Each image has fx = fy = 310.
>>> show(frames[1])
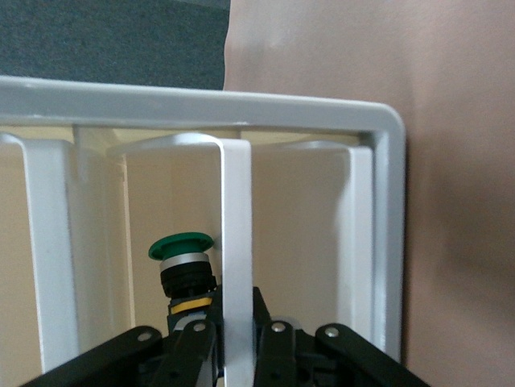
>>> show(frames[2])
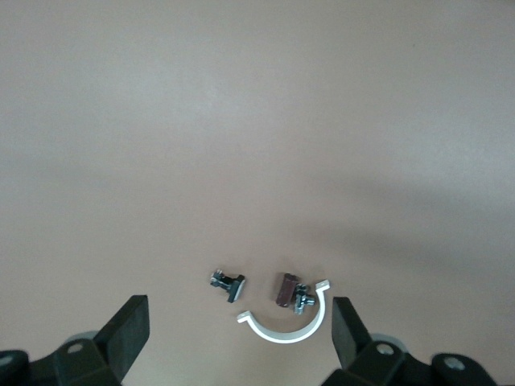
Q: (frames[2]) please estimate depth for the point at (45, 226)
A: Approximately 25.8 in.
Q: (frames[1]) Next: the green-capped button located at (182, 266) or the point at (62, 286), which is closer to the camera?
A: The point at (62, 286).
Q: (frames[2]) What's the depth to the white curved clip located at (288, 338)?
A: Approximately 25.0 in.
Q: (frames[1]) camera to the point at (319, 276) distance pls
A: Approximately 8.4 in.
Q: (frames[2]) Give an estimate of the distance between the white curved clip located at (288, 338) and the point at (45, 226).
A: Approximately 22.0 in.
